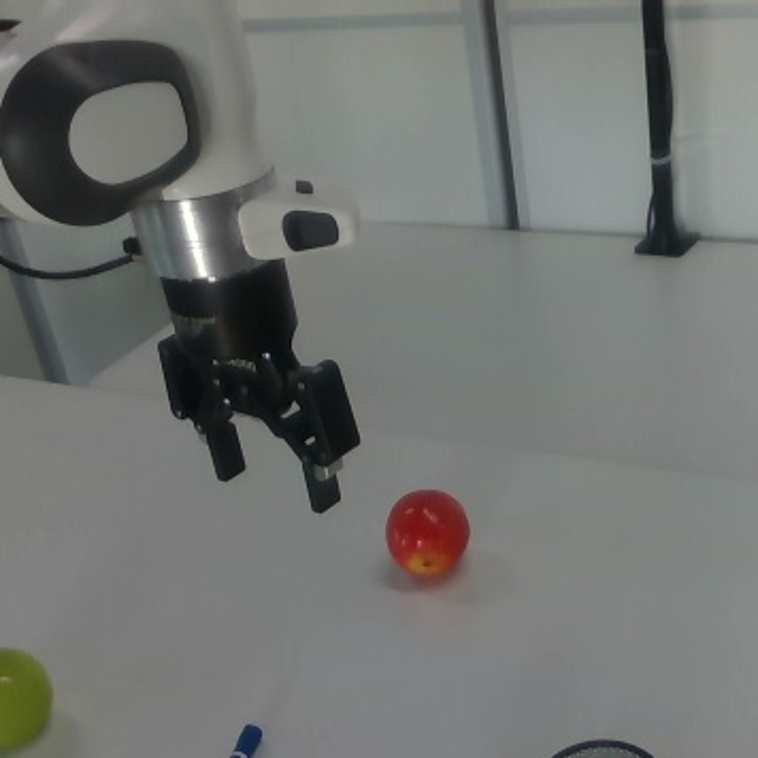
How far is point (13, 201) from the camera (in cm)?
64.8
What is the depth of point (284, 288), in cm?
78.9
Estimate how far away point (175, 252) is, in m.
0.740
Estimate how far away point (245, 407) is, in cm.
82.9
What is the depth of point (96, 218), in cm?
66.7
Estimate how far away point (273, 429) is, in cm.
81.1
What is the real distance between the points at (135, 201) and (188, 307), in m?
0.099
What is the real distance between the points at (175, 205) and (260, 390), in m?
0.132
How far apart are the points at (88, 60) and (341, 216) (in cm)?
16.8
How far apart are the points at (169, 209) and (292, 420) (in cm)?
15.3
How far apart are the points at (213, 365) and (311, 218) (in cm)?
13.2
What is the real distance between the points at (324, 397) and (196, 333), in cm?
8.5
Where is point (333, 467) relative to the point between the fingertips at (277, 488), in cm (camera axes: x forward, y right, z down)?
-4.5, 4.3, -1.3
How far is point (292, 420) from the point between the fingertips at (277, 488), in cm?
7.6
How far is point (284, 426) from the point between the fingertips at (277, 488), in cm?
7.7
